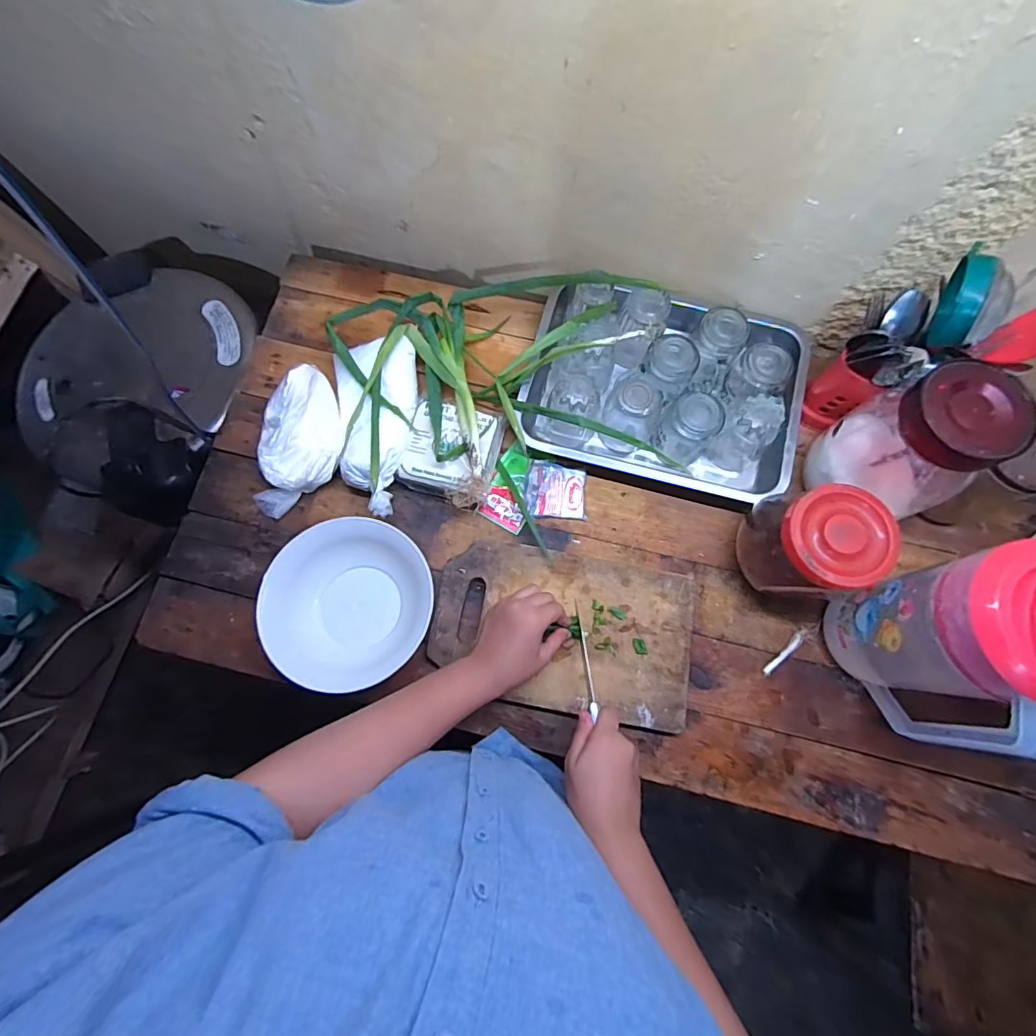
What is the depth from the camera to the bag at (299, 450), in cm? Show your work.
Edge pixels: (307, 364), (277, 519)
Actual size across the view: about 19.6 cm
Size in the image = sqrt((307 - 277)^2 + (519 - 364)^2) = 158 px
Focal length: about 500 px
Distance from the camera = focal length * actual size / size in the image = 500 * 19.6 / 158 = 62.0 cm
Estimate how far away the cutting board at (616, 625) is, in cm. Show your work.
Edge pixels: (436, 601), (689, 652)
Actual size across the view: about 30.4 cm
Size in the image = sqrt((689 - 436)^2 + (652 - 601)^2) = 258 px
Distance from the camera = focal length * actual size / size in the image = 500 * 30.4 / 258 = 58.9 cm
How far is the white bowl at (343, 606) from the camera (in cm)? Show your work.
Edge pixels: (255, 606), (434, 606)
Actual size across the view: about 20.8 cm
Size in the image = 434 - 255 = 179 px
Distance from the camera = focal length * actual size / size in the image = 500 * 20.8 / 179 = 58.1 cm
